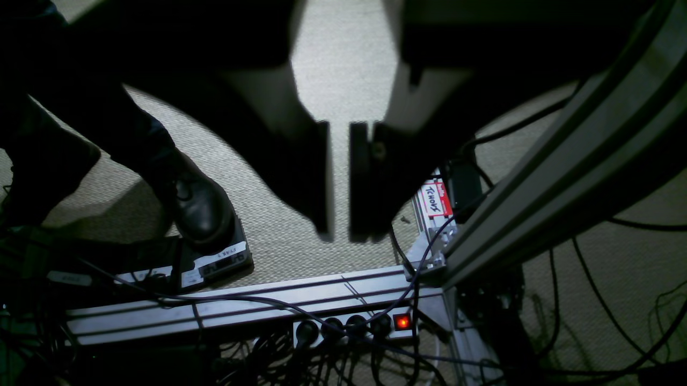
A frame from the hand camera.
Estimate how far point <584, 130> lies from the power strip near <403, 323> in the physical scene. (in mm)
416 mm.
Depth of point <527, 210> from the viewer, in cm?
26.0 cm.
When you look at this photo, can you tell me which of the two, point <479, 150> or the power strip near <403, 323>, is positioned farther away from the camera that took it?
Point <479, 150>.
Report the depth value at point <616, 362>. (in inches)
20.4 in.
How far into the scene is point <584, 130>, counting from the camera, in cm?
18.9 cm.
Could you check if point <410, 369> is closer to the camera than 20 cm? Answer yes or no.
No.
